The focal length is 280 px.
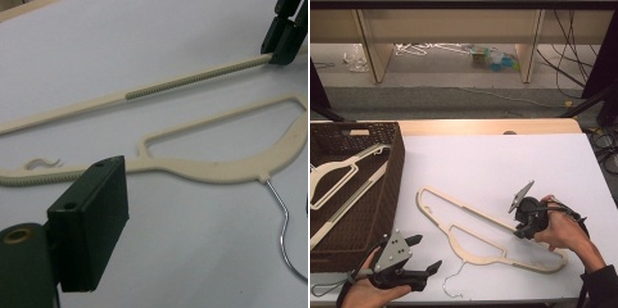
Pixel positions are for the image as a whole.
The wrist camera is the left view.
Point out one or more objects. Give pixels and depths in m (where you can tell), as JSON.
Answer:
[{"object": "hanger", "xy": [226, 169]}, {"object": "hook", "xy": [284, 250], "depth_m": 0.161}]

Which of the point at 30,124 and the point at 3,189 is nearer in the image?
the point at 3,189

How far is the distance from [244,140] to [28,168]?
6.85 inches

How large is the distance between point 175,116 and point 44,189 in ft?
0.398

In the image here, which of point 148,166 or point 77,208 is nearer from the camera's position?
point 77,208

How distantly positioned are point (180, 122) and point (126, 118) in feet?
0.163

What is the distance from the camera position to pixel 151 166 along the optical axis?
0.218 meters

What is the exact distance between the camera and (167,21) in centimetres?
37.9

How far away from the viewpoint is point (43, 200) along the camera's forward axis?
213 millimetres

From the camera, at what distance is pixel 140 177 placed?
21.4 cm

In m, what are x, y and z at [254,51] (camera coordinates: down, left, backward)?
(-0.119, -0.117, -0.310)

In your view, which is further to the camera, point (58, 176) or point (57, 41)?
point (57, 41)

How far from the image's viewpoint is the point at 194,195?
19.7 cm

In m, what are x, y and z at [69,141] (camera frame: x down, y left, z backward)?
(-0.010, 0.070, -0.249)

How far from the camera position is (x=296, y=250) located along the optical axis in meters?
0.161

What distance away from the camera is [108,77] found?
305mm

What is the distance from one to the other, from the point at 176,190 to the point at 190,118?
3.03 inches

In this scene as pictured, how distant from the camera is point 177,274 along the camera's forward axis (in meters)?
0.164
